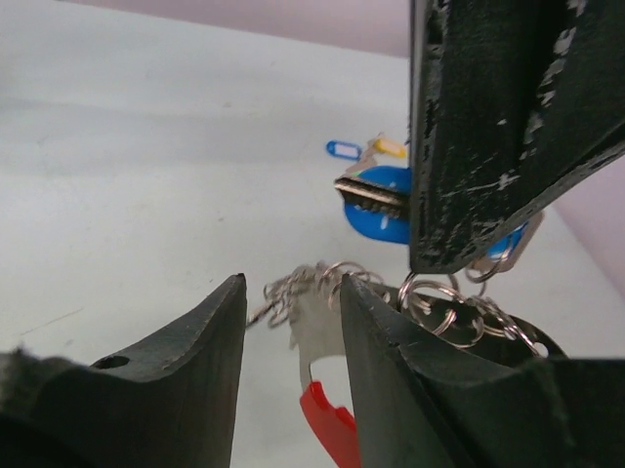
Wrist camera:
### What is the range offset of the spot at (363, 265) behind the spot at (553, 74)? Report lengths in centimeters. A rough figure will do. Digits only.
35

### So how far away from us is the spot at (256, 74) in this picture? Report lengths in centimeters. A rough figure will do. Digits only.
55

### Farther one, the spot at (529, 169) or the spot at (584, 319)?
spot at (584, 319)

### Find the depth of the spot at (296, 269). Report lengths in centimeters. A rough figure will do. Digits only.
39

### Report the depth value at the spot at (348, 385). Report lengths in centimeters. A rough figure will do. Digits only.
34

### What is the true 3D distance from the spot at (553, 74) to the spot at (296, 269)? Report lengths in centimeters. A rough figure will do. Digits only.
32

